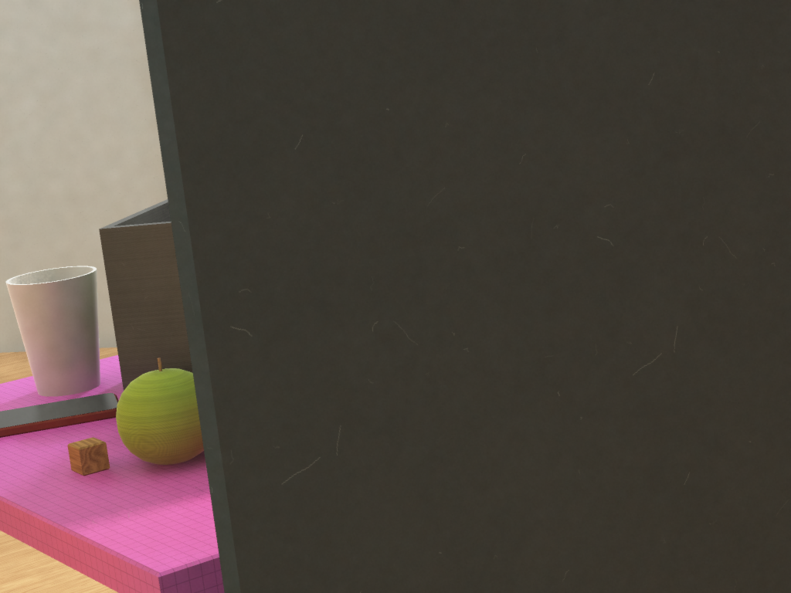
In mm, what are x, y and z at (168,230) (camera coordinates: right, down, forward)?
(-186, -54, 1383)

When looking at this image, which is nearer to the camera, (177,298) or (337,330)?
(337,330)

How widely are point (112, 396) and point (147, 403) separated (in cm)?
25.7

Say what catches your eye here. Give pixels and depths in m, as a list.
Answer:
- cup (59, 327): 1.551 m

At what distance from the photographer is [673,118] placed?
1093 millimetres

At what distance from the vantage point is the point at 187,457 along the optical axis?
127.9 cm

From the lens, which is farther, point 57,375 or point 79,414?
point 57,375

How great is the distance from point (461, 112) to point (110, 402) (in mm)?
604

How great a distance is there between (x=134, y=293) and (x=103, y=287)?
166.13 inches

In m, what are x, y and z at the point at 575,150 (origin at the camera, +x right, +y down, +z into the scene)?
(0.112, -0.091, 1.048)

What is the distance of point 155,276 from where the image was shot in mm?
1395

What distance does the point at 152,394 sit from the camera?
1.26 meters

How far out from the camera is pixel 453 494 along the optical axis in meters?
1.02

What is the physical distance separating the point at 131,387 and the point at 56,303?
0.29 m

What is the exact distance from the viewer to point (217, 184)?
2.969 feet

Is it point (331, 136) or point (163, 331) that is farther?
point (163, 331)

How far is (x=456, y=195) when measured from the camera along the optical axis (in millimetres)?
998

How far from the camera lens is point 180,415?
1260 millimetres
